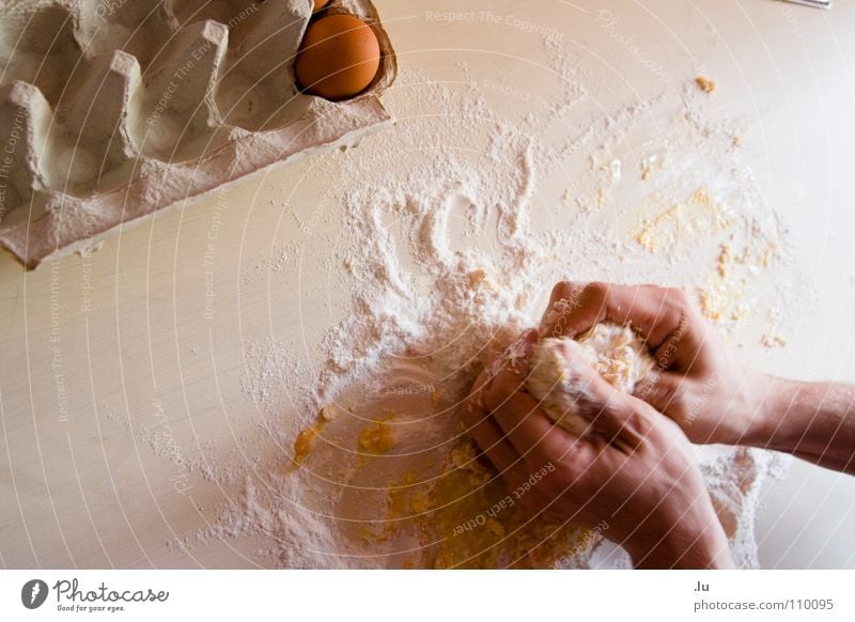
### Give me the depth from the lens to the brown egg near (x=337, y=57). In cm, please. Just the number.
56.3

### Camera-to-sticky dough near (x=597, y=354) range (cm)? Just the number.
58.4

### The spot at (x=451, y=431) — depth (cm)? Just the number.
61.0

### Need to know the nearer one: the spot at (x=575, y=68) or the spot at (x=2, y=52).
spot at (x=2, y=52)

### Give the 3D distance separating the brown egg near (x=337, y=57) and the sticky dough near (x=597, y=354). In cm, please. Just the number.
22.5

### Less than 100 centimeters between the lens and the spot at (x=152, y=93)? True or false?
true

